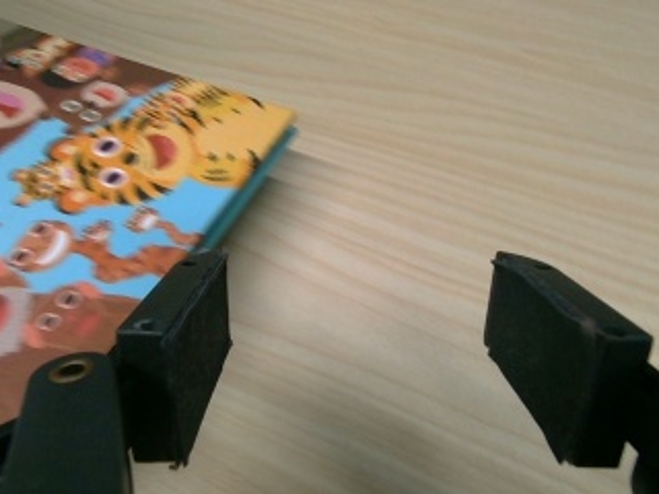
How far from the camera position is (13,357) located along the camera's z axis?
102 millimetres

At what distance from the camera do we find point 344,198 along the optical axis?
0.582 feet

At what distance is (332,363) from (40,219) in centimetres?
9.6

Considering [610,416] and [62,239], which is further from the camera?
[62,239]

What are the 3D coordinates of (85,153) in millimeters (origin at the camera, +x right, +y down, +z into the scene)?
(-80, -31, 143)

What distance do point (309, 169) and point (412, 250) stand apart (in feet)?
0.181

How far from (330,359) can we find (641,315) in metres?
0.105

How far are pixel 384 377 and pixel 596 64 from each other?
0.207m

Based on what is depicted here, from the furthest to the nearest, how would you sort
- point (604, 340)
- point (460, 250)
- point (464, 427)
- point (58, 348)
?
point (460, 250) → point (464, 427) → point (58, 348) → point (604, 340)

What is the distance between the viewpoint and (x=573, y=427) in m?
0.071

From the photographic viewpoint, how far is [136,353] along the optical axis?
0.064 m

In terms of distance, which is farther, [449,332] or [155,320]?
[449,332]

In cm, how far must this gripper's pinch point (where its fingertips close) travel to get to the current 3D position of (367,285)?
4.4

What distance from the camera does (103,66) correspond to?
0.561 ft

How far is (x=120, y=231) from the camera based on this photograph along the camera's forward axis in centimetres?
12.5

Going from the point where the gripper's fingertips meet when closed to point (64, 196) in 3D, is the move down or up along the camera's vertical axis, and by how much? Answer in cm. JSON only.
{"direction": "up", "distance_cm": 2.2}

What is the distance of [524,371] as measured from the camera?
8.5cm

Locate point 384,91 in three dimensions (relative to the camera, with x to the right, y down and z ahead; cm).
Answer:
(2.6, -7.5, 21.8)

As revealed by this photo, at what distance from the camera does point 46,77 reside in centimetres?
16.6

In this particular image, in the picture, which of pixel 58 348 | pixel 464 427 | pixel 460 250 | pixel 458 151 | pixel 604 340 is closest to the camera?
pixel 604 340

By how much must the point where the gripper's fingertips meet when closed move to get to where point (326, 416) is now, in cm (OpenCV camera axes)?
(-0.6, 4.3, 1.7)

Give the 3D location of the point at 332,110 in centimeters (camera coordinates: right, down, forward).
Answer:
(0.1, -6.4, 20.9)

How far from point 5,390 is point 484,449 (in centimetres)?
12.2

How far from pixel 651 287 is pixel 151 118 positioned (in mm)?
184

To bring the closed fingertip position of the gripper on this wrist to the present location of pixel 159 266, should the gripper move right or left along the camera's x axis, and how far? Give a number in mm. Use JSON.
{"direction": "left", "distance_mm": 51}

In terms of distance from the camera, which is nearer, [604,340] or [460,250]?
[604,340]

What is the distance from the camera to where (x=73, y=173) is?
0.450 feet
